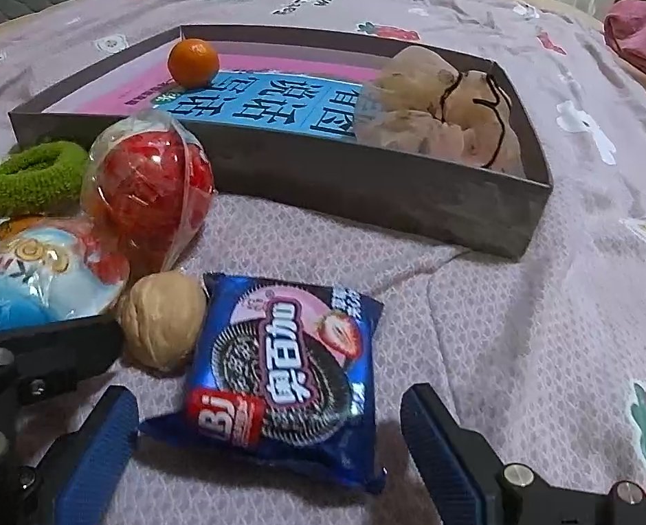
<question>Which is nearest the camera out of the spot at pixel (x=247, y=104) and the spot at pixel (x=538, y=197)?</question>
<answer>the spot at pixel (x=538, y=197)</answer>
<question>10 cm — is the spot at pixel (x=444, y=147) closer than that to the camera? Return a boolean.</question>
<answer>false</answer>
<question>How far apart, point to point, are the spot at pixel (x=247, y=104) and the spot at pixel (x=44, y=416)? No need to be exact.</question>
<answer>about 23 cm</answer>
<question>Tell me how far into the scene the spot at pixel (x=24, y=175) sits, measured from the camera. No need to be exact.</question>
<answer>about 16 cm</answer>
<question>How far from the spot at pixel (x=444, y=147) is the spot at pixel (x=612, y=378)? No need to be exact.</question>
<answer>about 13 cm</answer>
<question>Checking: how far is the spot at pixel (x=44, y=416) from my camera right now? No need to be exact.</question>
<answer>about 11 cm</answer>
